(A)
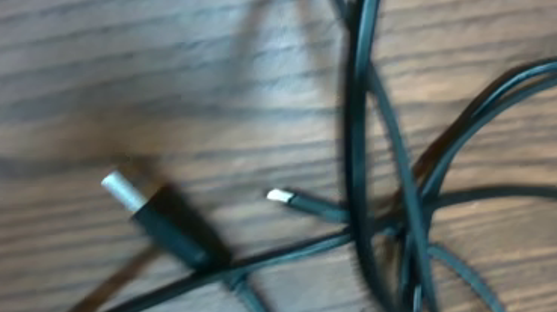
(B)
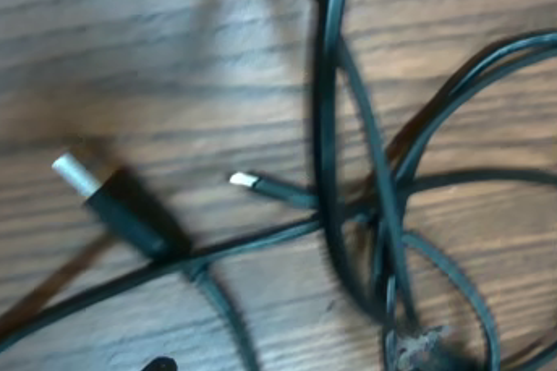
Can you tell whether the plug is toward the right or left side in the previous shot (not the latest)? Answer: Left.
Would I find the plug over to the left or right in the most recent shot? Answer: Left.
